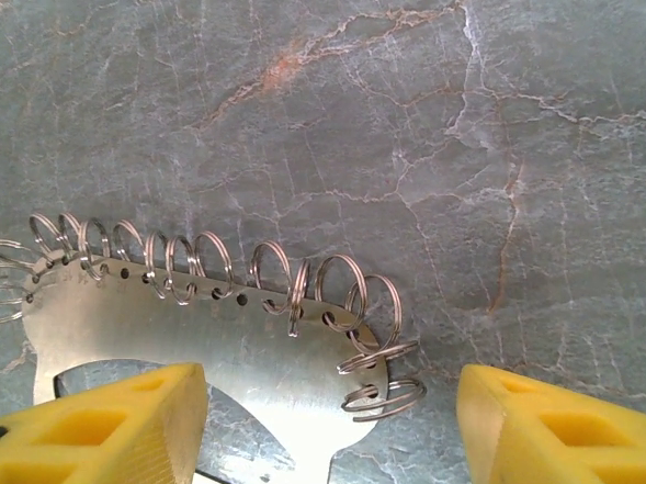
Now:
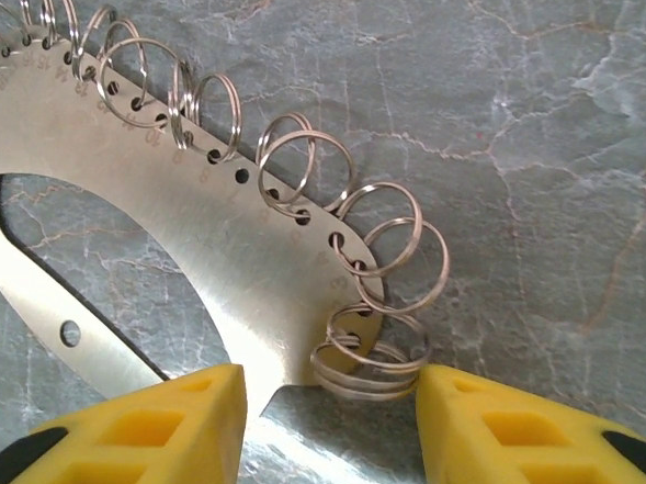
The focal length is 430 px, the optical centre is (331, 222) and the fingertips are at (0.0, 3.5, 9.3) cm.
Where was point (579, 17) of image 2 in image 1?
[439, 85]
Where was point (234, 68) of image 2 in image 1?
[204, 163]
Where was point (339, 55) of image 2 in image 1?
[278, 141]
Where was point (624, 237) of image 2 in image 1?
[503, 236]
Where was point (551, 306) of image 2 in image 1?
[463, 299]
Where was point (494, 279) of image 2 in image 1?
[419, 286]
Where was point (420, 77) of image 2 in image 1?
[338, 146]
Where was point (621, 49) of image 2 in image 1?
[471, 103]
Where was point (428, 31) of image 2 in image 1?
[338, 113]
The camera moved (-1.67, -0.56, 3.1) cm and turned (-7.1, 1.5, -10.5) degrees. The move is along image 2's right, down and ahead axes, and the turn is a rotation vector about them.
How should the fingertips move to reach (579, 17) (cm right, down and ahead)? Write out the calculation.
Match in image 1: (439, 85)
Lens distortion: small
Without the rotation = (439, 85) rotated by (7.1, -1.5, 10.5) degrees = (461, 47)
Shift in x = 461 - 579 = -118 px
Pixels from centre = 461 - 331 = 130 px
Depth = (focal length · move right - pixels from centre · move ahead) / shift = (430 · (-1.67) - 130 · 3.1) / (-118) = (-718.1 - 403) / (-118) = -1121.1 / (-118) = 9.5 cm
Right of the camera = (x - centre x) · depth / focal length = (579 - 331) · 9.5 / 430 = 5.5 cm
Down from the camera = (y - centre y) · depth / focal length = (17 - 222) · 9.5 / 430 = -4.5 cm
Offset = (right, down, depth) - fingertips = (5.5, -4.5, 9.5) - (0.0, 3.5, 9.3) = (5.5, -8.0, 0.2) cm
Between the fingers? no
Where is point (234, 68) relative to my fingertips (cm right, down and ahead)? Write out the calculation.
Match in image 1: (204, 163)
Lens distortion: small
Without the rotation = (204, 163) rotated by (7.1, -1.5, 10.5) degrees = (206, 83)
Shift in x = 206 - 234 = -28 px
Pixels from centre = 206 - 331 = -125 px
Depth = (focal length · move right - pixels from centre · move ahead) / shift = (430 · (-1.67) - (-125) · 3.1) / (-28) = (-718.1 - (-387.5)) / (-28) = -330.6 / (-28) = 11.8 cm
Right of the camera = (x - centre x) · depth / focal length = (234 - 331) · 11.8 / 430 = -2.7 cm
Down from the camera = (y - centre y) · depth / focal length = (68 - 222) · 11.8 / 430 = -4.2 cm
Offset = (right, down, depth) - fingertips = (-2.7, -4.2, 11.8) - (0.0, 3.5, 9.3) = (-2.7, -7.7, 2.5) cm
Between the fingers? no
